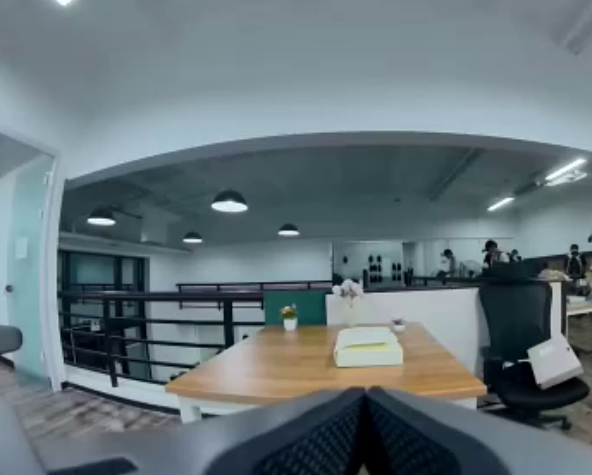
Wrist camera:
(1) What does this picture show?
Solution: It shows an indoor office-like space with a wooden-topped table, a black swivel chair, dark railings and hanging lamps, seen past the gripper in the foreground.
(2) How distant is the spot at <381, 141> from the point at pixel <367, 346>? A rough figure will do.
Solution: 1.6 m
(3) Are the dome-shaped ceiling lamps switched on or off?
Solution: They are switched on.
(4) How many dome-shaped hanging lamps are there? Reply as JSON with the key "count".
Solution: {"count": 4}
